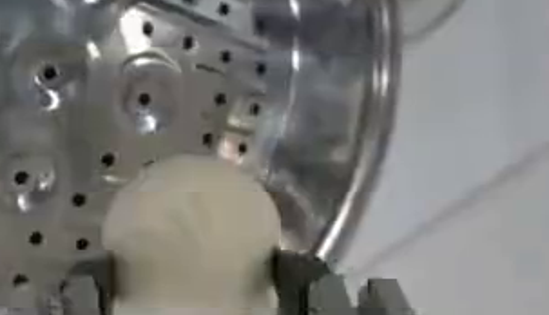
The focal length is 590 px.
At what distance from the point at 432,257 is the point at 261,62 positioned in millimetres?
384

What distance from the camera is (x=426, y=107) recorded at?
0.640 m

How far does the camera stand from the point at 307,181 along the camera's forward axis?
315mm

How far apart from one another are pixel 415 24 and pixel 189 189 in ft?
1.491

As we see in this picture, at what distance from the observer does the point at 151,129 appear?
0.298 meters

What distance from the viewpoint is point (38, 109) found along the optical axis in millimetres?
261

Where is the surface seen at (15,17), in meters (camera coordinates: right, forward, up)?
(-0.115, 0.245, 0.062)

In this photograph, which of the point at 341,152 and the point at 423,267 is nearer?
the point at 341,152

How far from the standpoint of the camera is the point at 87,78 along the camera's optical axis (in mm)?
272

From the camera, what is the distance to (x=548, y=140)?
78.1 centimetres

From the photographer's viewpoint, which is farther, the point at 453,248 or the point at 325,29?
the point at 453,248

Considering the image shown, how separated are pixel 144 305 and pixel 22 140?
12.4 centimetres

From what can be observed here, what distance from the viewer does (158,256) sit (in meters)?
0.179

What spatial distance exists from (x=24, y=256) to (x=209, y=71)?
13.3 centimetres

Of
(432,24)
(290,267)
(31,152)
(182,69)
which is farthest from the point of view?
(432,24)

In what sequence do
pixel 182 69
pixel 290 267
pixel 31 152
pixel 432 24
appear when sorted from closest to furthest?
pixel 290 267 → pixel 31 152 → pixel 182 69 → pixel 432 24

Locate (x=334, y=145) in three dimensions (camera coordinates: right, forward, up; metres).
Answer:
(0.028, 0.306, 0.006)

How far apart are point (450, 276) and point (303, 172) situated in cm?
34.4

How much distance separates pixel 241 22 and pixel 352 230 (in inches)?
4.82

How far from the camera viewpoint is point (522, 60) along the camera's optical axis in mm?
718

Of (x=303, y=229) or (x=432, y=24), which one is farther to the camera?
(x=432, y=24)

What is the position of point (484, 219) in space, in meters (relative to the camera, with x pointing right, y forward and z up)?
(0.218, 0.677, -0.065)

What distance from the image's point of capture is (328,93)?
31.3 centimetres
